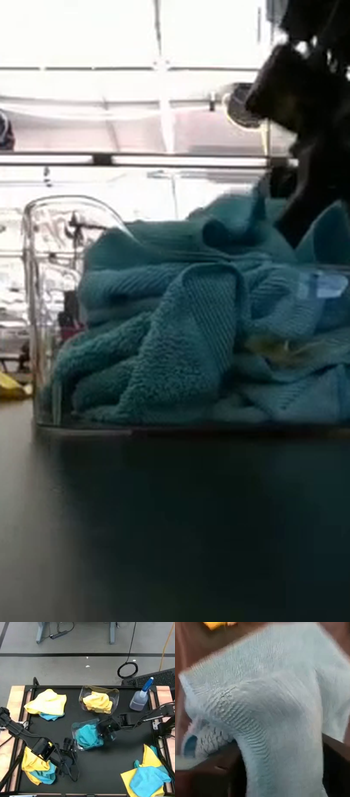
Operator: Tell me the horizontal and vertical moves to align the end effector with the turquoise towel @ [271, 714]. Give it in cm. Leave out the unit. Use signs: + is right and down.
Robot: (-0.8, -2.7)
